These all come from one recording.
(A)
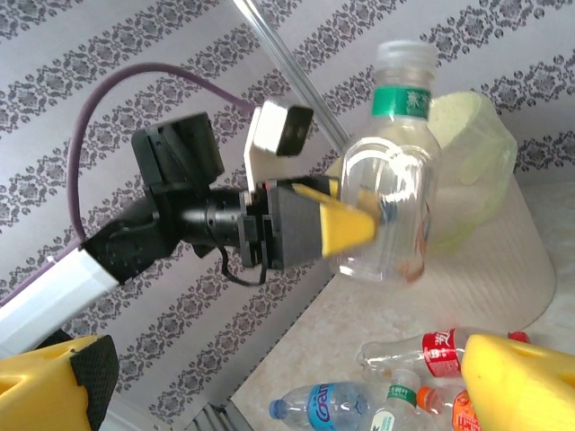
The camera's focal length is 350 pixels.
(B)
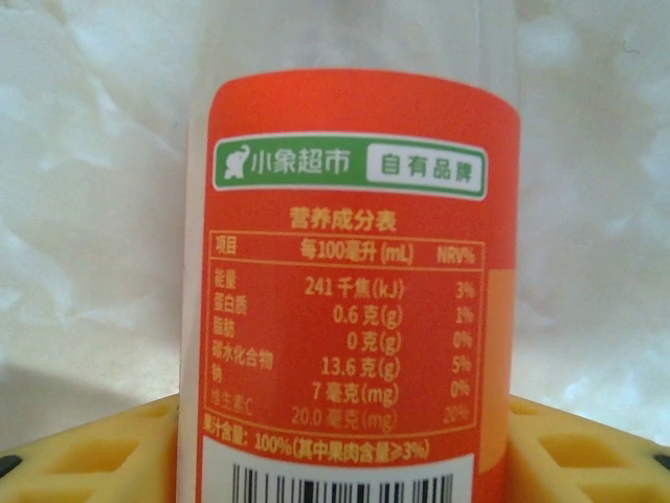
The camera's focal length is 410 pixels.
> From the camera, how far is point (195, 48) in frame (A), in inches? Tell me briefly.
33.0 in.
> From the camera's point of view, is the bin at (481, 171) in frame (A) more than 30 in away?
No.
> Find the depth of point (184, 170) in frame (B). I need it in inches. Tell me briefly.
About 4.1 in.
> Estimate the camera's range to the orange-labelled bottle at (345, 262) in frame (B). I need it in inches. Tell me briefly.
Roughly 2.2 in from the viewpoint.
